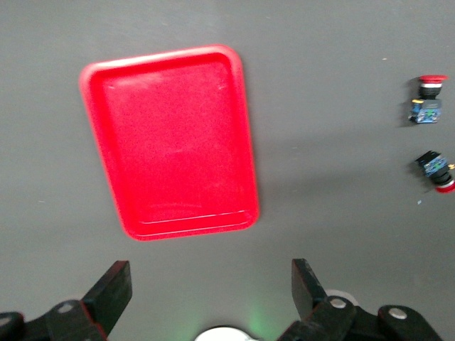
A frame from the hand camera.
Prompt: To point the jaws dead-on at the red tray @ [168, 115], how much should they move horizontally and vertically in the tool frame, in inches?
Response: Left: 3.9 in, up: 5.4 in.

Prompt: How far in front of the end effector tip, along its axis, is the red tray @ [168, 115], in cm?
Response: 34.0 cm.

